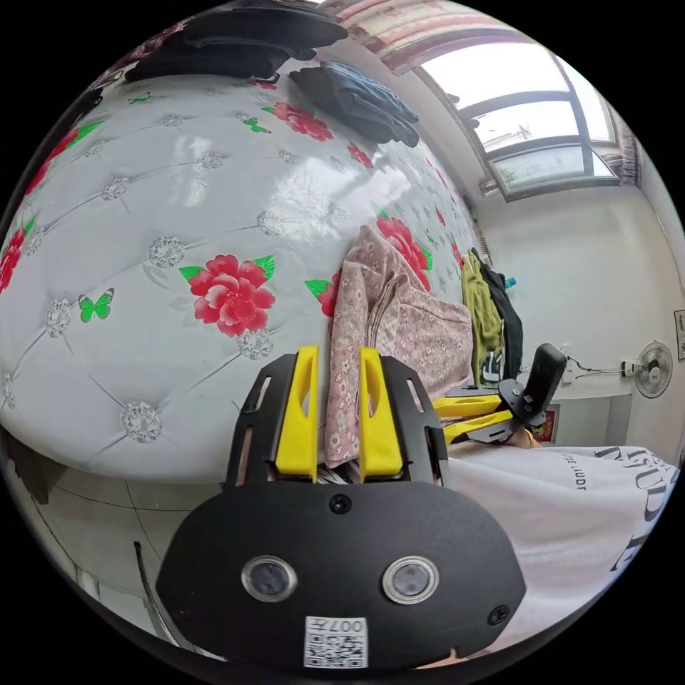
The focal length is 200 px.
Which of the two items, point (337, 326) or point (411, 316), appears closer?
point (337, 326)

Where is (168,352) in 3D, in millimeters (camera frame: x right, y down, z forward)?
(-133, 4, 114)

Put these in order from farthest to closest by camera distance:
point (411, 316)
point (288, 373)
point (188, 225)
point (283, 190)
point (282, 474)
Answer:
1. point (411, 316)
2. point (283, 190)
3. point (188, 225)
4. point (288, 373)
5. point (282, 474)

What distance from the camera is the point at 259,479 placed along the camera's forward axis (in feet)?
0.179

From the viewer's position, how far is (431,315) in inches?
13.21

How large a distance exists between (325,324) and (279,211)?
143mm

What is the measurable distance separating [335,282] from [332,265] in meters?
0.023

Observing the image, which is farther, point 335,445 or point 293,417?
point 335,445

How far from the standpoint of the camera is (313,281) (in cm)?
21.3

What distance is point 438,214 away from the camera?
1.935 ft

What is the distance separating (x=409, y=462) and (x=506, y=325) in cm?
92.5

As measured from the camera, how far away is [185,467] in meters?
0.105

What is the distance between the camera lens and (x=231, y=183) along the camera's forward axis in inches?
5.82

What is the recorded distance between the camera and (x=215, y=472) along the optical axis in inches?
4.76

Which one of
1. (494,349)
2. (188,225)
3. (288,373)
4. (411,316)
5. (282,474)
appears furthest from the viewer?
(494,349)

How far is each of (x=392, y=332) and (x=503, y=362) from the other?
71.8 centimetres

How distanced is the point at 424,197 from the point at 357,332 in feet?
2.038

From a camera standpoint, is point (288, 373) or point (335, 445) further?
point (335, 445)

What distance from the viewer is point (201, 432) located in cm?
12.1

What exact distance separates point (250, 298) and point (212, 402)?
0.309 ft

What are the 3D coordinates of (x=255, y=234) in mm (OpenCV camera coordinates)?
(-92, -114, 171)

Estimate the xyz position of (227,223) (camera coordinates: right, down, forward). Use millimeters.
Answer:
(-115, -120, 152)

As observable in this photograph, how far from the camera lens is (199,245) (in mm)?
134
